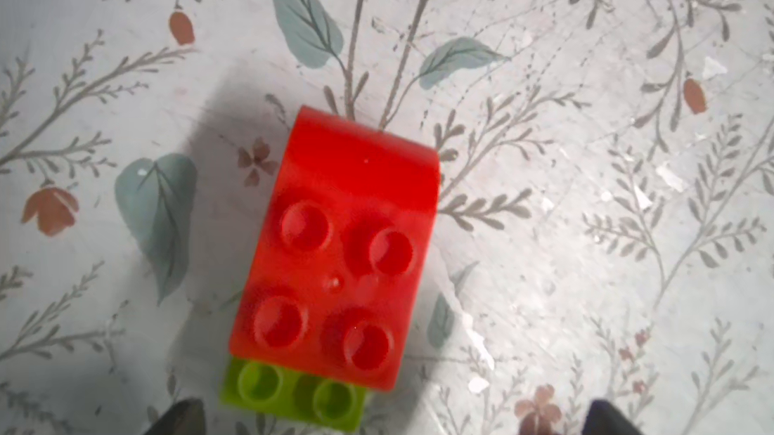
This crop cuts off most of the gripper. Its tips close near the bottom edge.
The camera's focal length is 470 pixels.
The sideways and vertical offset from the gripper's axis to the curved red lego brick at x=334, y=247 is 1.0 cm to the left and 3.3 cm up.
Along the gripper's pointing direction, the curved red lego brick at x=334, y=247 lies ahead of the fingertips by 1.1 cm.
